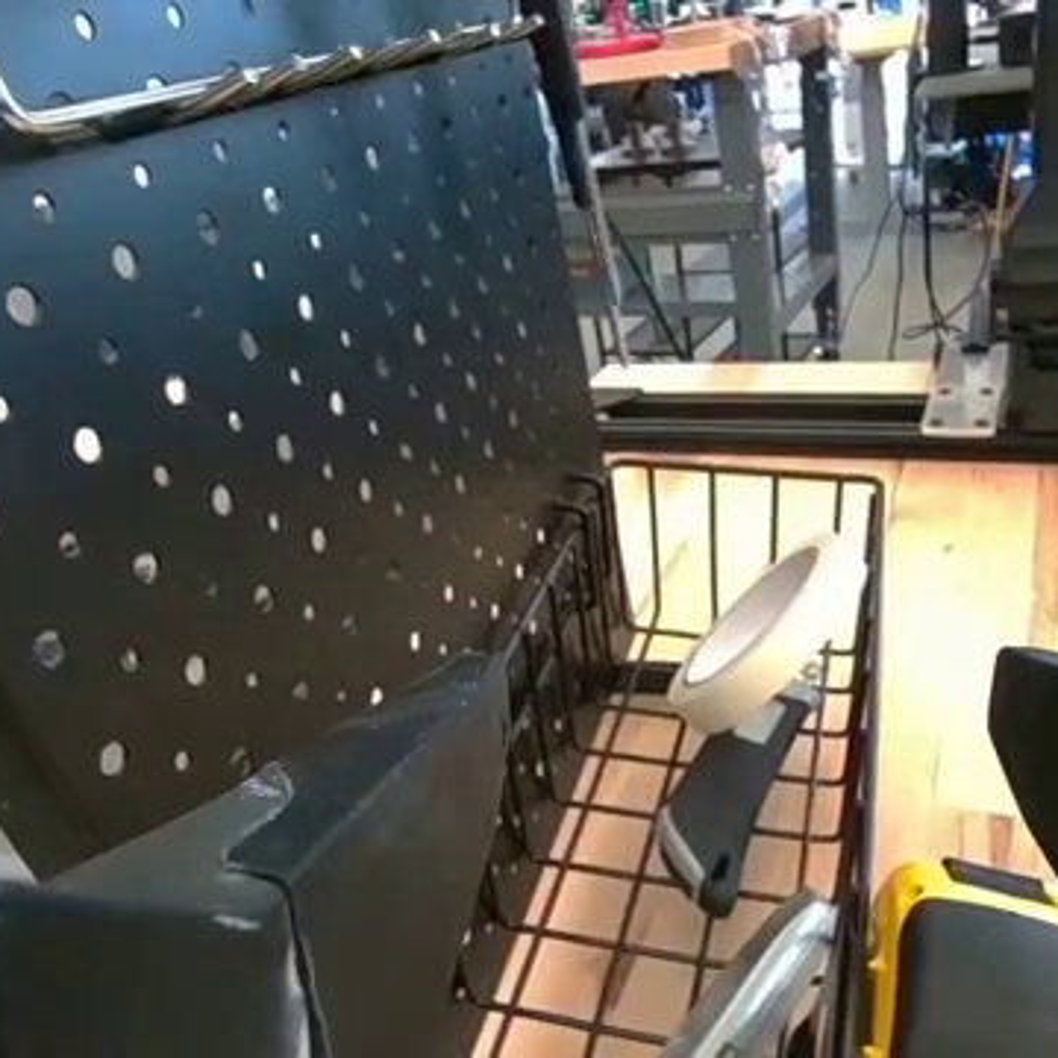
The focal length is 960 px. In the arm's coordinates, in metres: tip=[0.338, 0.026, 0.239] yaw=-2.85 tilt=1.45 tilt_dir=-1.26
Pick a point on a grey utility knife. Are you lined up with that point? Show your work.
Grey utility knife: pixel (724, 818)
Where the gripper would land if lowered vertically: below the picture
Gap right in the picture ≈ -0.018 m
Gap up in the picture ≈ 0.178 m
Picture right, in the arm's axes = (cos(yaw), sin(yaw)) = (cos(-2.85), sin(-2.85)) = (-0.958, -0.287)
Picture up, in the arm's axes = (-sin(yaw), cos(yaw)) = (0.287, -0.958)
Move = gap right · picture right + gap up · picture up = -0.018 · (-0.958, -0.287) + 0.178 · (0.287, -0.958) = (0.068, -0.165) m
Target = tip + move = (0.338, 0.026) + (0.068, -0.165) = (0.406, -0.139) m
Distance to move = √(0.068² + (-0.165)²) = 0.178 m
Lined up (within 0.02 m)? 0.178 ≥ 0.02, so no
